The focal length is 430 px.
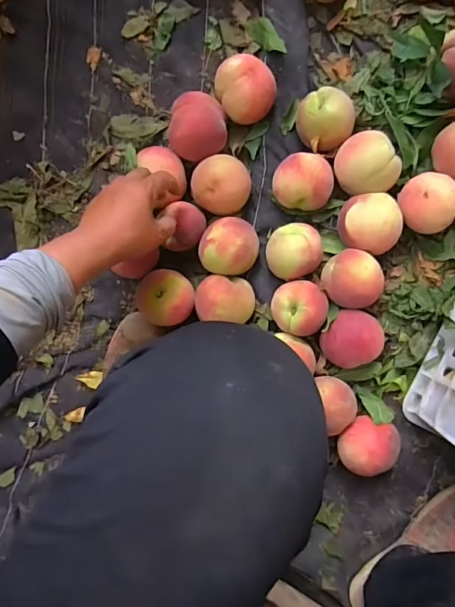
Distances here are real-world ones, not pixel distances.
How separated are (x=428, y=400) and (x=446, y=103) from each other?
37.3cm

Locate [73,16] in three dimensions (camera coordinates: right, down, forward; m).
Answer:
(-0.207, -0.387, 0.578)

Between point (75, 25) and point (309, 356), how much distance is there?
542 mm

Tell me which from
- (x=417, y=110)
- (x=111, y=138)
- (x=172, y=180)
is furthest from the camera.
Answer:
(x=111, y=138)

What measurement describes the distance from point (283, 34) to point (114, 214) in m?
0.352

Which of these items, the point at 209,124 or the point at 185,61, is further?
the point at 185,61

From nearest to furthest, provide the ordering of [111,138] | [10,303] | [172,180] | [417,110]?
[10,303]
[172,180]
[417,110]
[111,138]

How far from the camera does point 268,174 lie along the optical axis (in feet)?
1.847

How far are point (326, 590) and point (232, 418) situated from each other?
53.9 centimetres

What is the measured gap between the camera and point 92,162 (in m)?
0.591

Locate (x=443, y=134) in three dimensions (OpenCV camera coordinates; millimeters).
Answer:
(264, -207, 524)

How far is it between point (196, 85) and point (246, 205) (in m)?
0.178

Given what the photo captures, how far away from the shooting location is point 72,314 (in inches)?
24.01

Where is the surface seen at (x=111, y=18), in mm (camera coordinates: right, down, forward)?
(-157, -385, 579)

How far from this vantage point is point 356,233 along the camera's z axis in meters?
0.526

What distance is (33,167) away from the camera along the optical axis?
0.601 metres

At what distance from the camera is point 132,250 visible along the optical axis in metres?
0.416

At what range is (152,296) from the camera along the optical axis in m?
0.543

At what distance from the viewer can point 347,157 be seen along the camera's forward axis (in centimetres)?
51.9

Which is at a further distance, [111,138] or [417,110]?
[111,138]

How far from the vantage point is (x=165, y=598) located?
194mm

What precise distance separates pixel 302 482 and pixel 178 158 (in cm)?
44.6

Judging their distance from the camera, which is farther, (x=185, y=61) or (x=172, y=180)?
(x=185, y=61)
